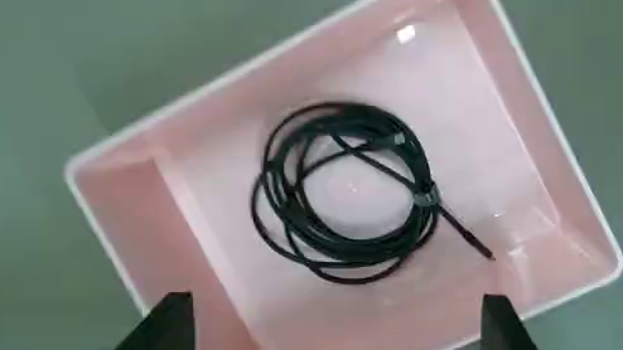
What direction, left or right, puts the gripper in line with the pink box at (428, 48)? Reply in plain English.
Relative to the end effector, the pink box at (428, 48) falls on the right.
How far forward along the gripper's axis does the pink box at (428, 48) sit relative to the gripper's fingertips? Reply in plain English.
Along the tool axis, the pink box at (428, 48) sits beyond the tool tip by 0.274 m.
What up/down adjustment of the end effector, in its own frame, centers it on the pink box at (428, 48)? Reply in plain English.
The TCP, moving up or down in the gripper frame to center on the pink box at (428, 48), needs to go 0.097 m up.
